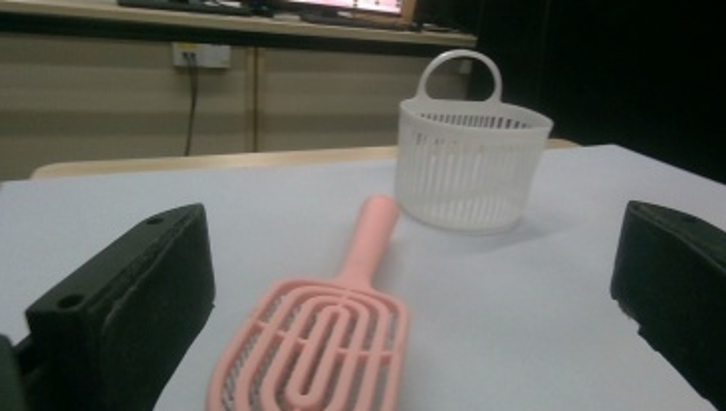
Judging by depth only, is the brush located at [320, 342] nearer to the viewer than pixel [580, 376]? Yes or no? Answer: yes
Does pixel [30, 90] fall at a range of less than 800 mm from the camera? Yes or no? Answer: no
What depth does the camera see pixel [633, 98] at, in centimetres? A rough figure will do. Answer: 130 cm
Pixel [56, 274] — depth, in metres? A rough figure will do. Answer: 0.27 m
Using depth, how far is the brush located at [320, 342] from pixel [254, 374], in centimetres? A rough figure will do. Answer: 3 cm
